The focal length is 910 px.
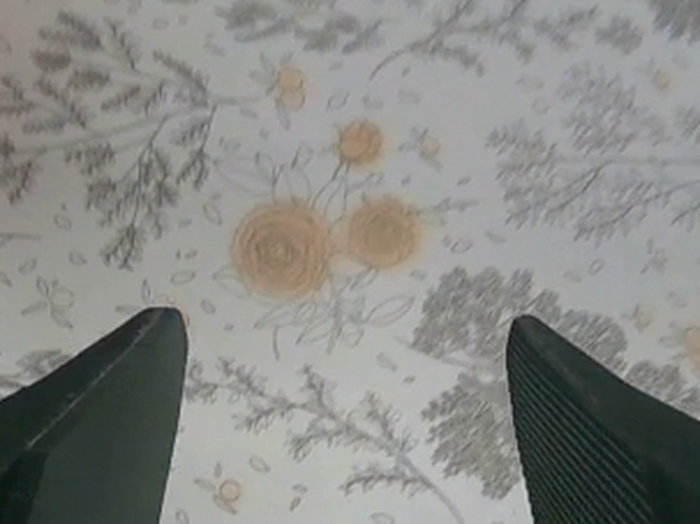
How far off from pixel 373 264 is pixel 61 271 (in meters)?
0.12

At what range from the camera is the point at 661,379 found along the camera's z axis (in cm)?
37.7

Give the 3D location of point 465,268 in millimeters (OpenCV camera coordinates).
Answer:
(47, 3, 370)

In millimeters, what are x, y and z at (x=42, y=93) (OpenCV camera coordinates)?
(-120, -66, 350)

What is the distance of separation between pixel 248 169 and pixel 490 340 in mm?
119

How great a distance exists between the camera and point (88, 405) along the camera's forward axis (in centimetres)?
10.3

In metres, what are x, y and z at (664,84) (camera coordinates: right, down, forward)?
(0.142, -0.080, 0.405)

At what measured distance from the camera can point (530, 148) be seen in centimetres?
38.6

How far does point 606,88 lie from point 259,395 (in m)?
0.20

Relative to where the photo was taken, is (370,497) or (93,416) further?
(370,497)

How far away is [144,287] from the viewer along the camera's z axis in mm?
344

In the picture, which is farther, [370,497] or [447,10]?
[447,10]

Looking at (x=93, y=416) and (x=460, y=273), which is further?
(x=460, y=273)

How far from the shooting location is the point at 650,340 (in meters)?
0.38

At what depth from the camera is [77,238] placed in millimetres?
342

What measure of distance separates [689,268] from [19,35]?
0.29m

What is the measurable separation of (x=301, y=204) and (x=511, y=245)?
89 mm

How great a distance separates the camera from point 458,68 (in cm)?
38.7

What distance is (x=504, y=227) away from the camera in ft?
1.24

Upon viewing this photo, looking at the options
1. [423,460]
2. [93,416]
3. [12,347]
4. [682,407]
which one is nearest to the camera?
[93,416]

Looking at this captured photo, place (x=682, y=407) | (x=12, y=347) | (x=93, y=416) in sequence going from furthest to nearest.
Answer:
(x=682, y=407)
(x=12, y=347)
(x=93, y=416)

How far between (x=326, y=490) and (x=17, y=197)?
0.16m

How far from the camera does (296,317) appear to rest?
35.3 cm
